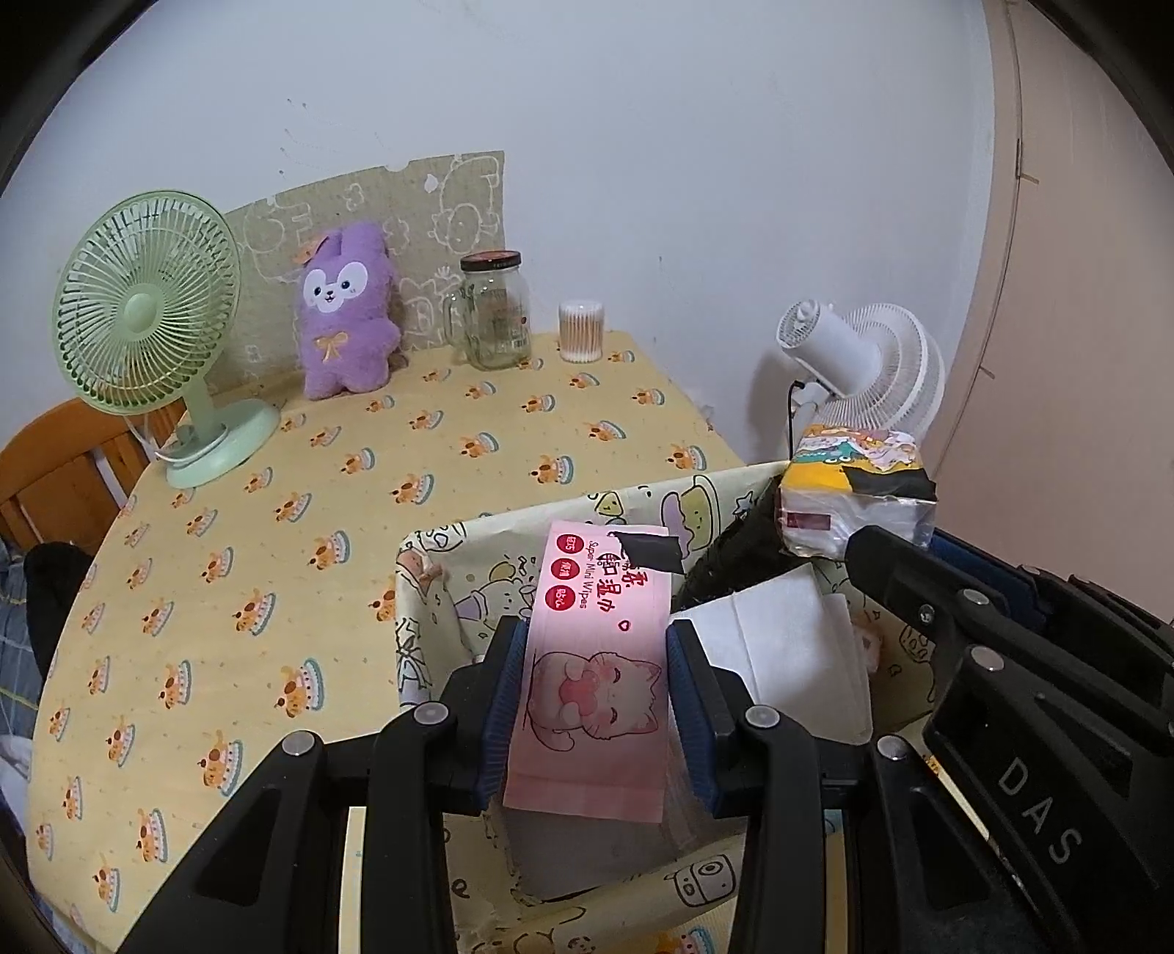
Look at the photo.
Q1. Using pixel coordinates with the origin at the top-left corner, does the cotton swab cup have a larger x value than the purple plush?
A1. Yes.

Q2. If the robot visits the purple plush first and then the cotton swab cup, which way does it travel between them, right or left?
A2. Right.

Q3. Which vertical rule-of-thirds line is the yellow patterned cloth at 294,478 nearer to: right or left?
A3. Left.

